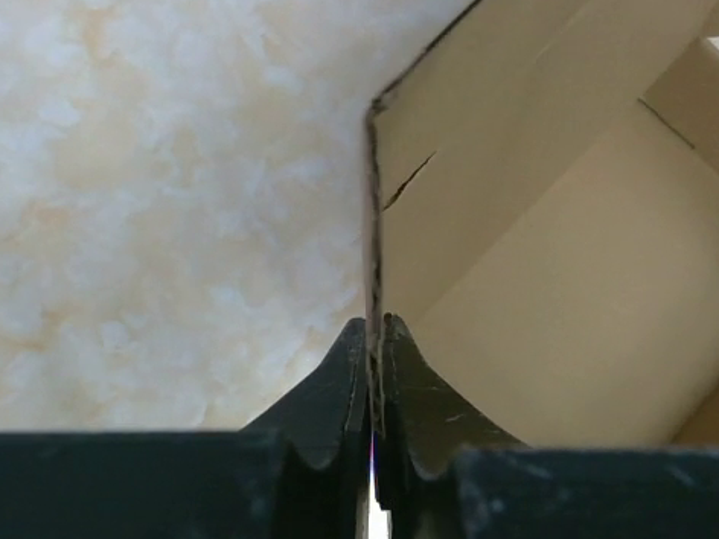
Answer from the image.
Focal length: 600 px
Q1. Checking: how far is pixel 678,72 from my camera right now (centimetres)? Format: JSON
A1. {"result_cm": 35.4}

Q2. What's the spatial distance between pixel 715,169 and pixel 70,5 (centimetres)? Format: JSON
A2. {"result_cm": 42.5}

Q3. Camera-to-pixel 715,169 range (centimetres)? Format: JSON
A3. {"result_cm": 39.7}

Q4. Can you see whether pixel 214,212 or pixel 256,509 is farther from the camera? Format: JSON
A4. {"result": "pixel 214,212"}

